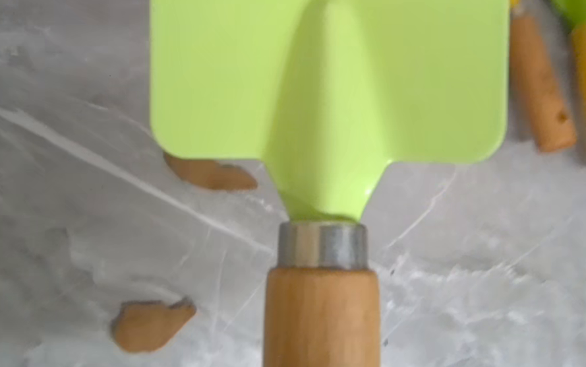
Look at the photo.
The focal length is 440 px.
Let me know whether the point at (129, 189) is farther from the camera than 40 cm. no
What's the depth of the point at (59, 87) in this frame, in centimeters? Somewhere near 18.9 cm.
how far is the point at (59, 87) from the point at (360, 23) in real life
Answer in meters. The distance is about 0.152 m.
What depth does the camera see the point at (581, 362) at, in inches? Depth: 10.5 in.
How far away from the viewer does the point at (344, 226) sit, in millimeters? 79 mm from the camera.
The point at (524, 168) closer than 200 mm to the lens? no
